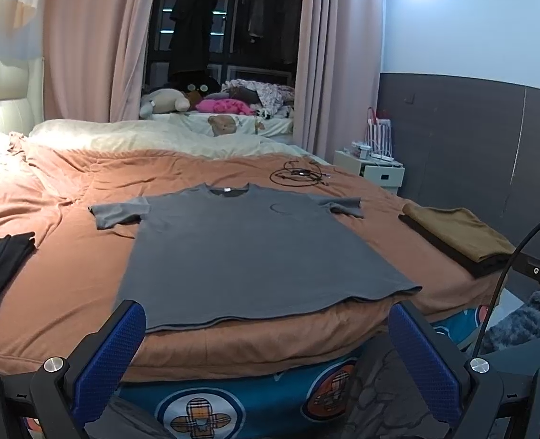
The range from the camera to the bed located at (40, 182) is 31.7 inches.
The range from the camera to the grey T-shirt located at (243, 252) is 24.6 inches.
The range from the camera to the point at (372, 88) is 82.9 inches.
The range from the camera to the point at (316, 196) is 40.1 inches.
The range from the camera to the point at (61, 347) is 11.9 inches.
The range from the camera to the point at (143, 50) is 59.1 inches.
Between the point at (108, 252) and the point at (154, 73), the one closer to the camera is the point at (108, 252).
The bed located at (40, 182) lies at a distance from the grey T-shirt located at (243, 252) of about 32.2 inches.
